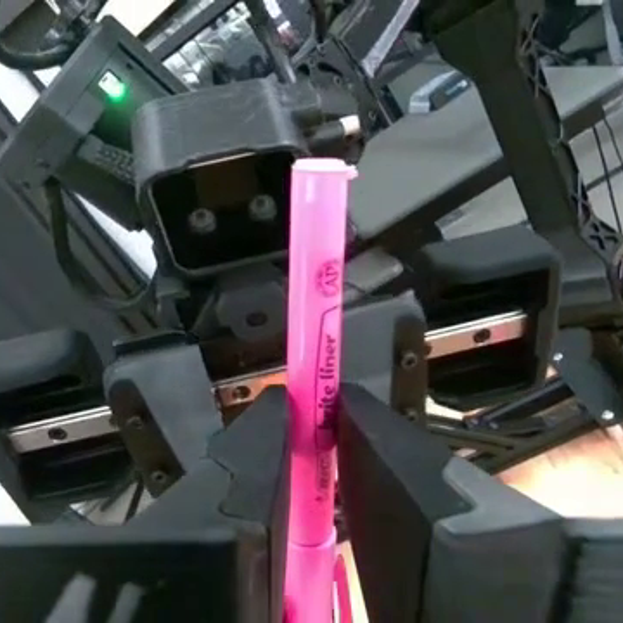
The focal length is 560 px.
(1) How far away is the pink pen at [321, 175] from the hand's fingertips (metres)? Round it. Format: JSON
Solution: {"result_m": 0.04}
